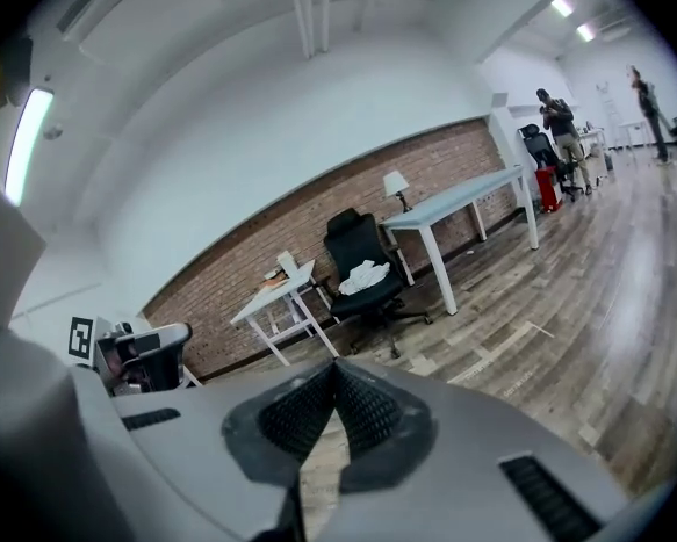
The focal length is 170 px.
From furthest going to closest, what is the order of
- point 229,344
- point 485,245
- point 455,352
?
point 229,344, point 485,245, point 455,352

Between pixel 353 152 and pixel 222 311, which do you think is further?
pixel 222 311

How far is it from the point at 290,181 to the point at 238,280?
116.1 cm

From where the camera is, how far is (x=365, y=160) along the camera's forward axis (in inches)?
63.14

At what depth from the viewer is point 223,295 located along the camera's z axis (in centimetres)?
178.0

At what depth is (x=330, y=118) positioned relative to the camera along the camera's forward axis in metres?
1.38

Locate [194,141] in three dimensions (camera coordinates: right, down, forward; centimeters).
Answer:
(-150.4, -137.5, 127.9)

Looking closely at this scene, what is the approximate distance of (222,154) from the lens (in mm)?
1360

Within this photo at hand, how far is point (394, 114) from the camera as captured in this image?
140.1cm

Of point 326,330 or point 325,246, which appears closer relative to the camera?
point 325,246

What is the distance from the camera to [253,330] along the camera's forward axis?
189.0cm

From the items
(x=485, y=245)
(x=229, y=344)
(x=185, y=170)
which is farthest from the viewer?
(x=229, y=344)

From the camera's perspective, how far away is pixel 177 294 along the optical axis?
1.73m

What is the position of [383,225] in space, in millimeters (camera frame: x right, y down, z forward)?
(437, -438, 1643)

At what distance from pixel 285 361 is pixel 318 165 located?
5.470ft

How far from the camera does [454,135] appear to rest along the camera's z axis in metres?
1.57

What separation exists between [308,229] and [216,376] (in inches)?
95.30

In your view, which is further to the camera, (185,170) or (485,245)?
(485,245)

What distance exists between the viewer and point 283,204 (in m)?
1.64

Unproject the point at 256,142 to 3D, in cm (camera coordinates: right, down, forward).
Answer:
(-78.3, -123.7, 137.2)

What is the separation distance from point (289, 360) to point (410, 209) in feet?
6.20

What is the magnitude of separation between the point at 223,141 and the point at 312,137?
35.63 inches

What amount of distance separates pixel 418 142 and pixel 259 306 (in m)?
2.21
